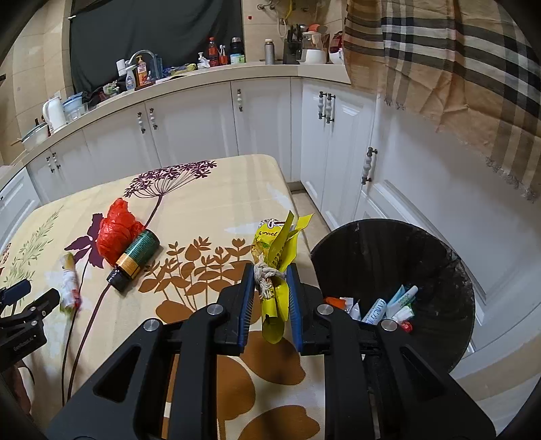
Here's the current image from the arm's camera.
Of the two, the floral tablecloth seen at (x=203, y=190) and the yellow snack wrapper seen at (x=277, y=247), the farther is the floral tablecloth.
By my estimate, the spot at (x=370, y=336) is 66 mm from the camera.
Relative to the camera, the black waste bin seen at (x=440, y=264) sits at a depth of 266 mm.
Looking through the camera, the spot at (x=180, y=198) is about 270 mm away.
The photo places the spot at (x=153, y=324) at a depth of 63 mm.
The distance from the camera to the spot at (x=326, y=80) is 667 mm.
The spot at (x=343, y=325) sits 67 mm from the camera.
